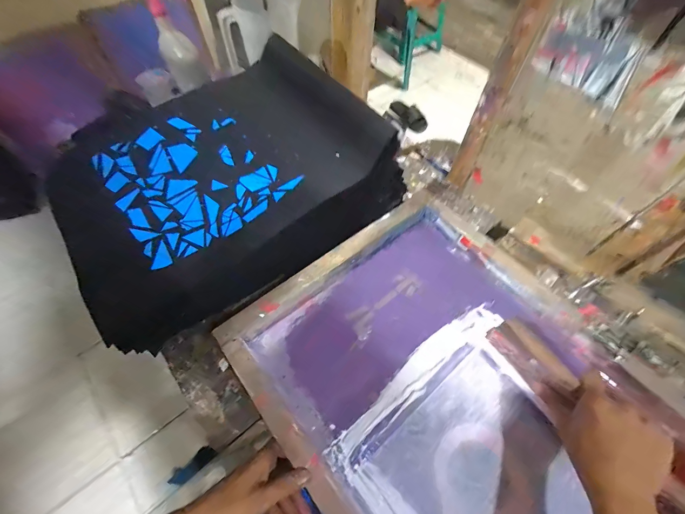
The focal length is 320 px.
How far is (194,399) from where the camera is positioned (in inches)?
18.21

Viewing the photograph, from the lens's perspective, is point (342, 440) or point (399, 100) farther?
point (399, 100)

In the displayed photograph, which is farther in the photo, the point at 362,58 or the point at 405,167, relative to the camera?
the point at 362,58

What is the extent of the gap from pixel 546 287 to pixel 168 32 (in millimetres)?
878

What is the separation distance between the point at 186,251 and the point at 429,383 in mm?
404

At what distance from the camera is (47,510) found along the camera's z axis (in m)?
0.828

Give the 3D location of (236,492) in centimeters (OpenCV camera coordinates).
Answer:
(-11.6, 25.8, 34.6)

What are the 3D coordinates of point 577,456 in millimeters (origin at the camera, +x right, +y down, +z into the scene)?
(255, 217, 344)

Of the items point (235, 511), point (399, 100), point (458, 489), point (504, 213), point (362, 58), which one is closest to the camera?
point (235, 511)

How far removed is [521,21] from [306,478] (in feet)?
2.325

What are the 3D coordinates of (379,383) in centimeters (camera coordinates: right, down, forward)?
(5.6, 19.0, 47.6)

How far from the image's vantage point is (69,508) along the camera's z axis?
0.844 m

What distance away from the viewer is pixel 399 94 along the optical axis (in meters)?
1.794

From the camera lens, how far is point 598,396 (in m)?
0.348

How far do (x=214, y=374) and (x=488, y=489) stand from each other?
410 mm

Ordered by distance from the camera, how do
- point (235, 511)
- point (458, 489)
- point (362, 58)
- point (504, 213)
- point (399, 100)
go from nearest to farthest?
point (235, 511), point (458, 489), point (504, 213), point (362, 58), point (399, 100)

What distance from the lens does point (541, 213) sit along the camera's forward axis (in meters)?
0.639

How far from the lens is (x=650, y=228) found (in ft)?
1.660

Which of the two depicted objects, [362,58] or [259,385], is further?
[362,58]

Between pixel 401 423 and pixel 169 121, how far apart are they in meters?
0.626

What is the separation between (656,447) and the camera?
0.317 meters

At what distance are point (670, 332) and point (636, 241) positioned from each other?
0.154m

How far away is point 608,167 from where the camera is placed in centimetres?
50.5
